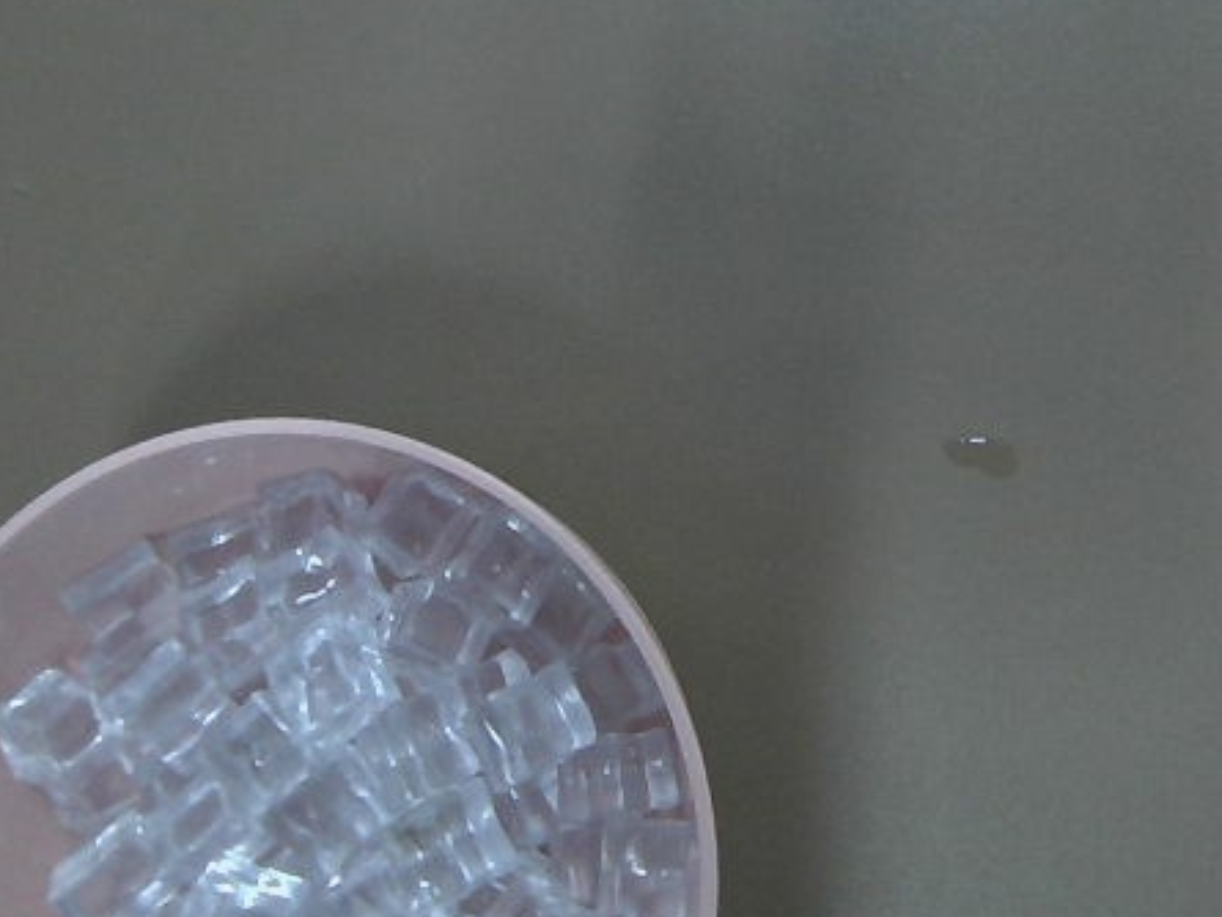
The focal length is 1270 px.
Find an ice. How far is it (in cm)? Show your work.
Location: (418, 517)
Edges: (378, 501), (453, 547)
Size in the image = √((453 - 378)² + (547 - 501)²) = 88 px
True size ≈ 2.2 cm
Depth = focal length · true size / size in the image = 1270 · 2.2 / 88 = 31.8 cm
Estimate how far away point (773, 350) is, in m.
0.384
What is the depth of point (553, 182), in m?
0.392
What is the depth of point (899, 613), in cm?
37.5
